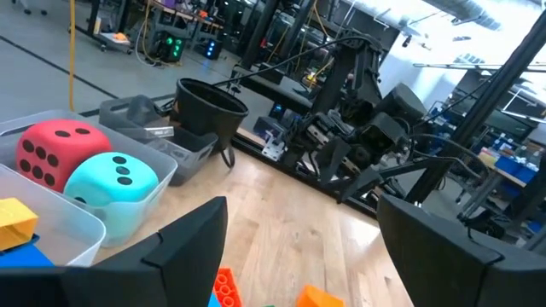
### To grab the red die at (x=60, y=141), should the operator jog the gripper to the left or right, as seen in the camera image?
left

### If this photo were cropped to just its left half, would most of the red die at (x=60, y=141) survive the crop?
yes

### Sideways bump of the teal die at (x=113, y=182) with the gripper: trailing edge is left or right, camera view?
right

